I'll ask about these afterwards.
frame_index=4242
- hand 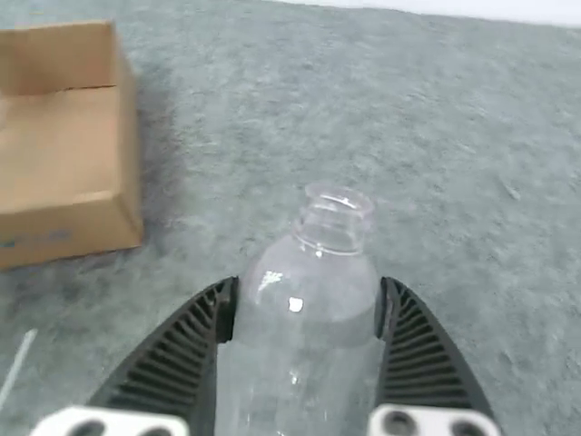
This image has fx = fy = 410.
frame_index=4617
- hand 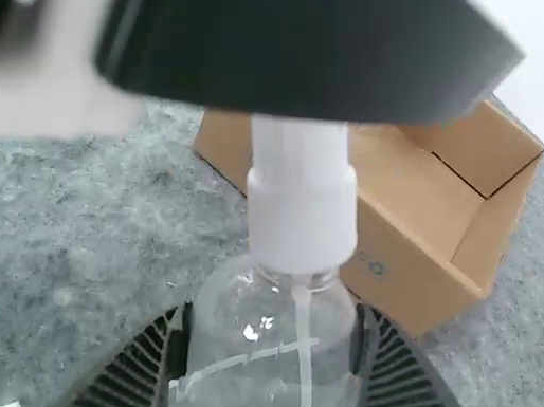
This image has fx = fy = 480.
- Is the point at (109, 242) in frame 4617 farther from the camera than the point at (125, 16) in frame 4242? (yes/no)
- No
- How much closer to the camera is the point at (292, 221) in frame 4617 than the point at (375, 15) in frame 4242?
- 254 millimeters
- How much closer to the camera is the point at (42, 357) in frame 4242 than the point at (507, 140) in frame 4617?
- 100 millimeters
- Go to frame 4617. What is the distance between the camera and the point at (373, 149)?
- 314 millimeters
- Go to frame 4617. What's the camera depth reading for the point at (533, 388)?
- 249 millimeters
